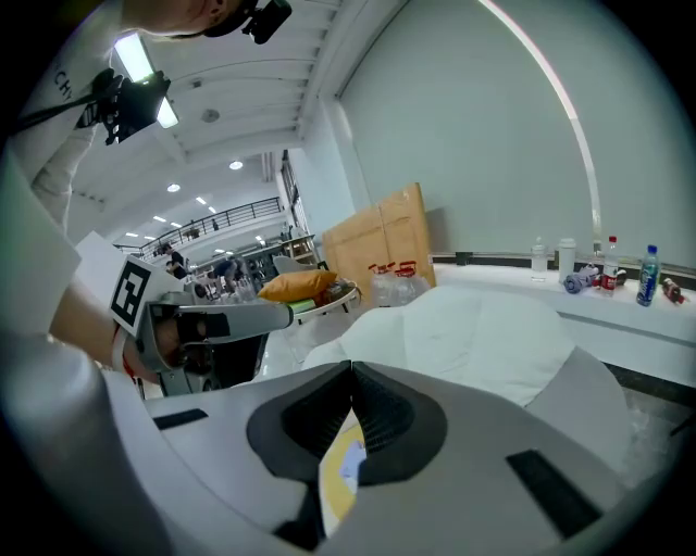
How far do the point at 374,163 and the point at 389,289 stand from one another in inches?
54.96

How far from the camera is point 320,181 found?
2385 millimetres

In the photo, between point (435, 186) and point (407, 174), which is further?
point (407, 174)

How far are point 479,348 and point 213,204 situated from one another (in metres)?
7.60

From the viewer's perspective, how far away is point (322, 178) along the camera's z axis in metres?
2.26

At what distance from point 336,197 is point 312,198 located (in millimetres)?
1128

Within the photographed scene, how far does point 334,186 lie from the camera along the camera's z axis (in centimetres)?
202.0

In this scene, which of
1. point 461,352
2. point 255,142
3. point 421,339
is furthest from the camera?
point 255,142

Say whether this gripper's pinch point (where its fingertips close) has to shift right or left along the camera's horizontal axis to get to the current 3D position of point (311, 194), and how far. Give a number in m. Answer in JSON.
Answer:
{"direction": "left", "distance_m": 0.765}

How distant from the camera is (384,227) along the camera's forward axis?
136.7cm

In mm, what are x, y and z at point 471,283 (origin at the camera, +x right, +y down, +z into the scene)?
(731, 8, 861)

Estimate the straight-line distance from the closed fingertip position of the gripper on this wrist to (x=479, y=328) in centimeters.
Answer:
42.6

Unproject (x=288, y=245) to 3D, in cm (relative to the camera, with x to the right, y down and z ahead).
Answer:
(-117.8, -69.5, 293.6)

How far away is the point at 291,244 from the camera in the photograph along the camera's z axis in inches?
114.63

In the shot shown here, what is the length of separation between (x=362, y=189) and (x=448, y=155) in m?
1.08

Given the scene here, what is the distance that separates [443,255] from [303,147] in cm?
310.1

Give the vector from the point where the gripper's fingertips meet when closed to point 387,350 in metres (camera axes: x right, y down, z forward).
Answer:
(0.130, 0.175, 0.414)

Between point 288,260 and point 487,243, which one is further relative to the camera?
point 288,260

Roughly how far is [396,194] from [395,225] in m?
0.24

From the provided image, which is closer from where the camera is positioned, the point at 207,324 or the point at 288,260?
the point at 207,324

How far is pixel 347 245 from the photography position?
2141 mm

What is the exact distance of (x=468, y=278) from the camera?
931 mm

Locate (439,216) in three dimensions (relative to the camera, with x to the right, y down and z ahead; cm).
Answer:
(70.0, -52.2, 114.4)

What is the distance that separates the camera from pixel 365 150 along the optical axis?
154.6 cm

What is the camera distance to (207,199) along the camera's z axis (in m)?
4.52

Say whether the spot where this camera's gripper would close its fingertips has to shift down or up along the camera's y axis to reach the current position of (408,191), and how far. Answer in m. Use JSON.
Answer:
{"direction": "up", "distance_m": 0.689}

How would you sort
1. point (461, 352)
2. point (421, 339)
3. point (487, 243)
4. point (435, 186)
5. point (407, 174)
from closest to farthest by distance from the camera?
point (461, 352) < point (421, 339) < point (487, 243) < point (435, 186) < point (407, 174)
